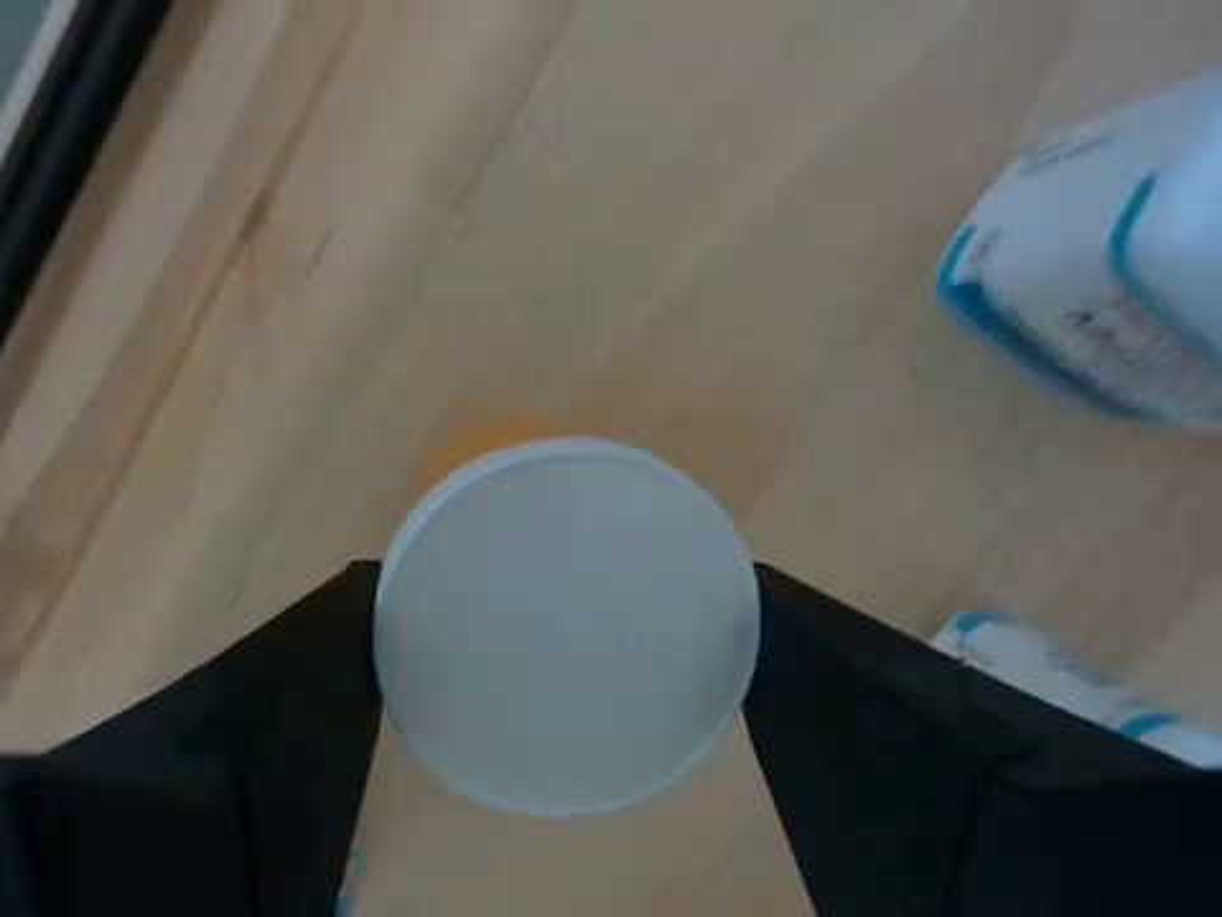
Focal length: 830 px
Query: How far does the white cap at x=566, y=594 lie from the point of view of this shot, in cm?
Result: 9.2 centimetres
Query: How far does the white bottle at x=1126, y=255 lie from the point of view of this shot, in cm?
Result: 10.5 centimetres
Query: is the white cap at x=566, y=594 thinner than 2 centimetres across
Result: No
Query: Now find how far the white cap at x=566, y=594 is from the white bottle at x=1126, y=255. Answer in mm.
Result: 86 millimetres
